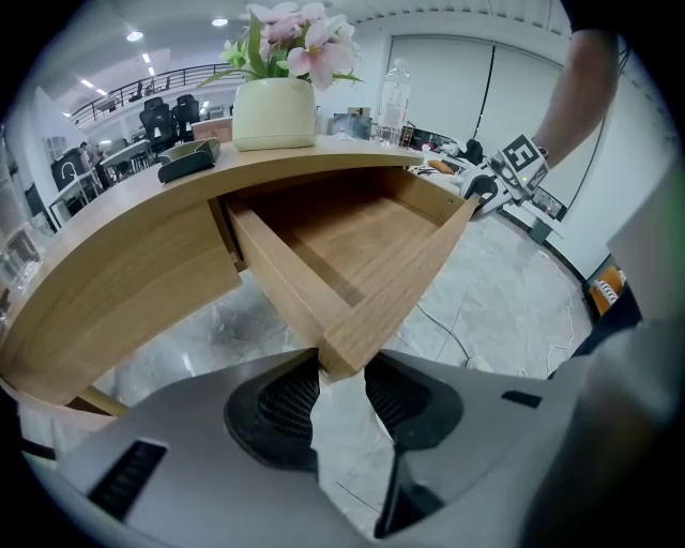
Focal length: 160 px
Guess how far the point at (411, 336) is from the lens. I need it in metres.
It's roughly 0.503 metres from the lens.

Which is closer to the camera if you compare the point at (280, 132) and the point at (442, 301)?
That would be the point at (280, 132).

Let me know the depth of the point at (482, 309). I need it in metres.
Around 0.582 metres.

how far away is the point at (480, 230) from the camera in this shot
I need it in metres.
Around 1.153 metres.

